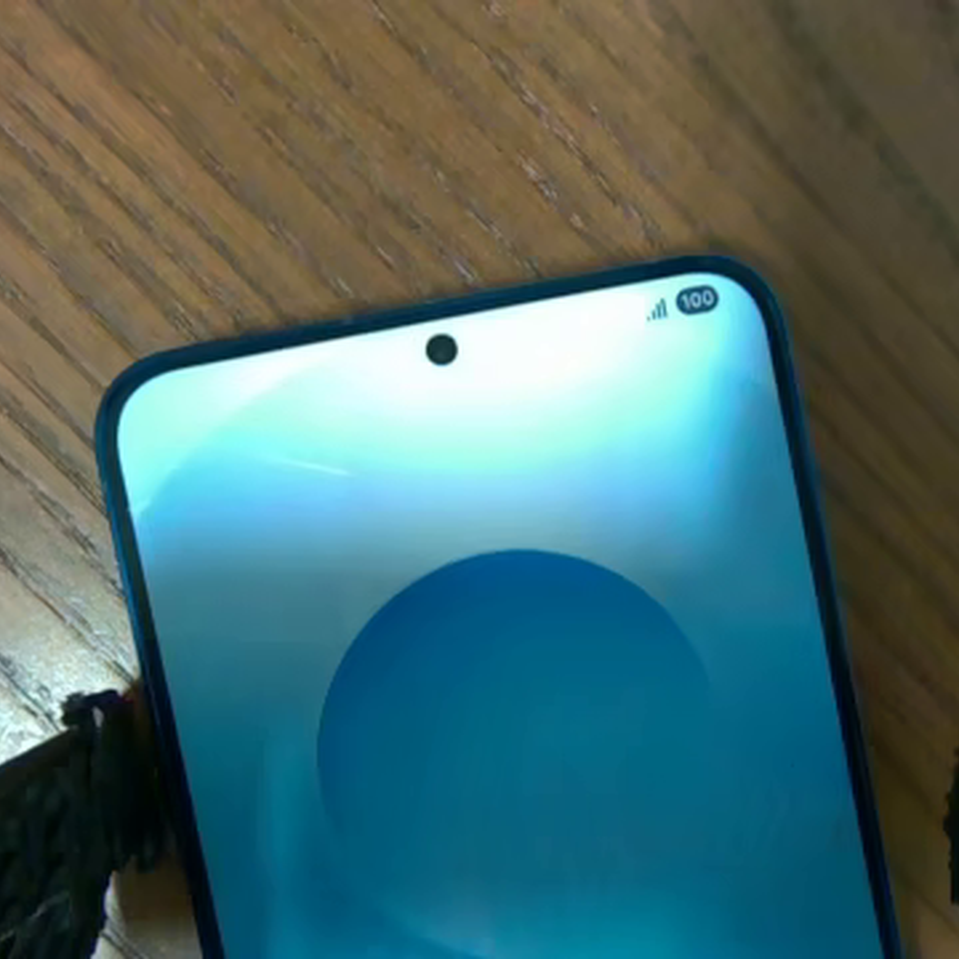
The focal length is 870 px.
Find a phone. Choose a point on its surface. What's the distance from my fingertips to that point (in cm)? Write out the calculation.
Where the fingertips would meet: pixel (535, 786), depth ≈ 9.5 cm
Phone: pixel (464, 504), depth ≈ 9.3 cm
Forward = object depth - fingertip depth = 9.3 - 9.5 = -0.2 cm
Right of the fingertips ≈ -0.8 cm
Down from the fingertips ≈ -3.1 cm
Distance = √(forward² + right² + down²) = √((-0.2)² + (-0.8)² + (-3.1)²) = 3.2 cm
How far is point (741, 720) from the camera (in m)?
0.096
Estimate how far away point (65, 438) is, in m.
0.096
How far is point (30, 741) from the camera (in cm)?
9.6
